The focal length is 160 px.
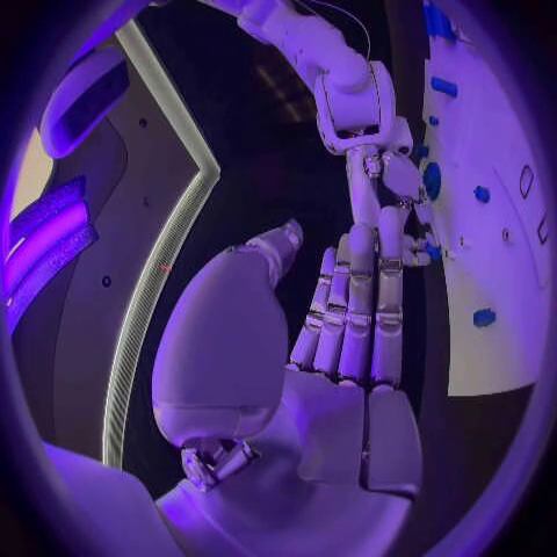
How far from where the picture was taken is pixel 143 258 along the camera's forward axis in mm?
1081

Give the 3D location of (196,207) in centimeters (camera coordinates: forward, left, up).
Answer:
(137.5, 86.5, 57.4)

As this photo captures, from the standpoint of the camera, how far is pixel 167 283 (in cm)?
119.8

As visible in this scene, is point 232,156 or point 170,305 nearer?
point 170,305

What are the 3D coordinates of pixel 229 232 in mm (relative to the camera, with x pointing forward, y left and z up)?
(1078, 388, 265)

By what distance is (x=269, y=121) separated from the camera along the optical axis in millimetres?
1187

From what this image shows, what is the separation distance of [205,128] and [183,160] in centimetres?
38.2

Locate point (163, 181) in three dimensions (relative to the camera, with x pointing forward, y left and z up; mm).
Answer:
(1087, 1103, 714)

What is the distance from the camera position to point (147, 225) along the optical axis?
3.503 ft

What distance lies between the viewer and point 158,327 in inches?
41.33

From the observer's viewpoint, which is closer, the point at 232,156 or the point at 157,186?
the point at 157,186

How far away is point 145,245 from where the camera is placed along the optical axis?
108.3 cm

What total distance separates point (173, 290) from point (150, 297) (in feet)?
0.967

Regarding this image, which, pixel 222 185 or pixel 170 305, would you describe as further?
pixel 222 185

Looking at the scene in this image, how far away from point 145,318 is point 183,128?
1471 mm

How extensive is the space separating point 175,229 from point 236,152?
0.916 metres

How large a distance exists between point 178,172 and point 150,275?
0.821 metres

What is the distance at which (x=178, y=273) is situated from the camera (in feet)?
3.861

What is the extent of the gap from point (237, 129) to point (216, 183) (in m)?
0.516

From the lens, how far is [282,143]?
1295 millimetres

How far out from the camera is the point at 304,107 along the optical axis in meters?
1.023
